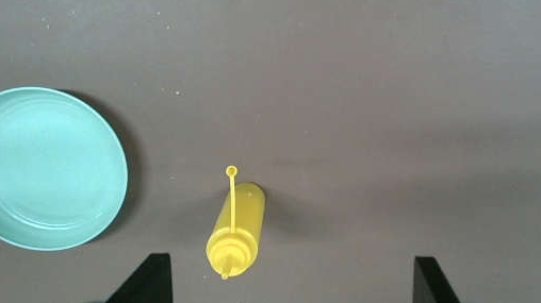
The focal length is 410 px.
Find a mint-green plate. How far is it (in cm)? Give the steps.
Pixel: (52, 156)
Endpoints: (54, 89), (54, 249)
Size in pixels = 249 − 89 = 160 px
Actual size ≈ 19.4 cm
Distance = focal length × actual size ÷ size in pixels = 410 × 19.4 ÷ 160 = 49.7 cm
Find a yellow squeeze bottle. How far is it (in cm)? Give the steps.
Pixel: (232, 241)
Endpoints: (217, 219), (260, 230)
Size in pixels = √((260 − 217)² + (230 − 219)²) = 44 px
Actual size ≈ 4.3 cm
Distance = focal length × actual size ÷ size in pixels = 410 × 4.3 ÷ 44 = 40.1 cm
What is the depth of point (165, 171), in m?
0.508
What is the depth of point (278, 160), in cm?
51.2
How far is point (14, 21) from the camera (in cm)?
47.2
